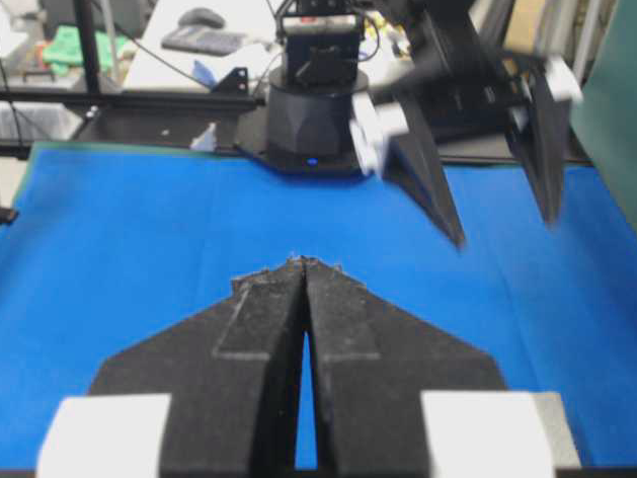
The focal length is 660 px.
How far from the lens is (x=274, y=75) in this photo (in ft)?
2.560

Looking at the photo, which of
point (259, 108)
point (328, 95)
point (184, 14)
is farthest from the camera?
point (184, 14)

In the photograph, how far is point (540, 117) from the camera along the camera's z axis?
37.4cm

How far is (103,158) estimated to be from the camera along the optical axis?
79.2cm

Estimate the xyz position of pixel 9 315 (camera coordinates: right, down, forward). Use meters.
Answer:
(-0.260, 0.064, 0.550)

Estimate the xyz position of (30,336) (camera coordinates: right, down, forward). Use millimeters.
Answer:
(-233, 79, 531)

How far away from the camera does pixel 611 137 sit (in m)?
0.812

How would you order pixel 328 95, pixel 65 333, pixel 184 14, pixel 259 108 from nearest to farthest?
pixel 65 333 < pixel 328 95 < pixel 259 108 < pixel 184 14

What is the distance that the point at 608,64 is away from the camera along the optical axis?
836 millimetres

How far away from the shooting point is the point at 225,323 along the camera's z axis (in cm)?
9.9

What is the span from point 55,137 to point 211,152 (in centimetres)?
22.8

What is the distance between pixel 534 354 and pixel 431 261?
0.145 meters

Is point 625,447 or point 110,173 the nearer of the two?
point 625,447

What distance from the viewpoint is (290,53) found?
2.378 ft

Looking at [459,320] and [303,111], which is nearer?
[459,320]

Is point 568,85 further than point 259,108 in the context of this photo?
No

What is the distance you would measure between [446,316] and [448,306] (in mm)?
15

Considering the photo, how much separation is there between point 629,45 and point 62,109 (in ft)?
2.490

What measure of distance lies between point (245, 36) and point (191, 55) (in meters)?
0.127

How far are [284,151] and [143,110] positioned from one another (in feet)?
0.811

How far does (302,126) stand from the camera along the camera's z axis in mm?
776

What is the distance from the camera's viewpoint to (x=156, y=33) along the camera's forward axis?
4.349 ft

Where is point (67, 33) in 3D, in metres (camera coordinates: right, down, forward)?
(-1.092, -0.892, 2.863)
